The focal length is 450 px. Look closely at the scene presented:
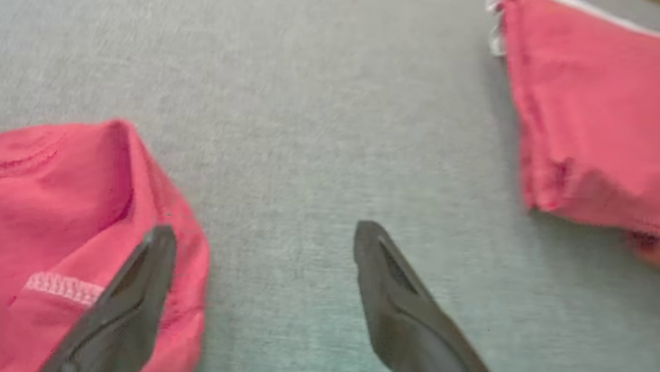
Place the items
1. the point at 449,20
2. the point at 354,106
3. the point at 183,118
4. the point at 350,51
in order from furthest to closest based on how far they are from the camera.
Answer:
the point at 449,20
the point at 350,51
the point at 354,106
the point at 183,118

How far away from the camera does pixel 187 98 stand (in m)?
0.19

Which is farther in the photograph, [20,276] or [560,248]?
[560,248]

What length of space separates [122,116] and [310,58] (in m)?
0.10

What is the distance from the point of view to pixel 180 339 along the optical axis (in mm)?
123

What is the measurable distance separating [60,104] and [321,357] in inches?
5.92

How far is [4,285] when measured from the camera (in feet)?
0.41

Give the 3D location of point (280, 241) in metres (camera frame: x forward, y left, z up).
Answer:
(0.163, 0.018, -0.021)

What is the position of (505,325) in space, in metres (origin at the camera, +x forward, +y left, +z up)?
(0.164, -0.061, -0.049)

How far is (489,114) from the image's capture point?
0.23 metres

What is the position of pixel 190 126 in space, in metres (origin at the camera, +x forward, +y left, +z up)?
(0.185, 0.060, 0.025)

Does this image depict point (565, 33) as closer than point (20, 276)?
No

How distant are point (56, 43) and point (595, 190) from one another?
236 millimetres

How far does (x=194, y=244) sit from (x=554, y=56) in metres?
0.17

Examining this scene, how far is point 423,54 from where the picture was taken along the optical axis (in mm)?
248

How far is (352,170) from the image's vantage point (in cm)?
18.9

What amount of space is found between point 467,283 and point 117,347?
0.13 metres

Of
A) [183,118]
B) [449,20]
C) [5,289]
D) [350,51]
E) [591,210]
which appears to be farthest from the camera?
[449,20]

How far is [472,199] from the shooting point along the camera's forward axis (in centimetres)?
19.3

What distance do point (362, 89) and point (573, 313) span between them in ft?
0.42

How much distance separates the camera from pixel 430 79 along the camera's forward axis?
0.24 meters

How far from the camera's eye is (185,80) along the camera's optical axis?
0.660ft

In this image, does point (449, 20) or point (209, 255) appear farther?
point (449, 20)
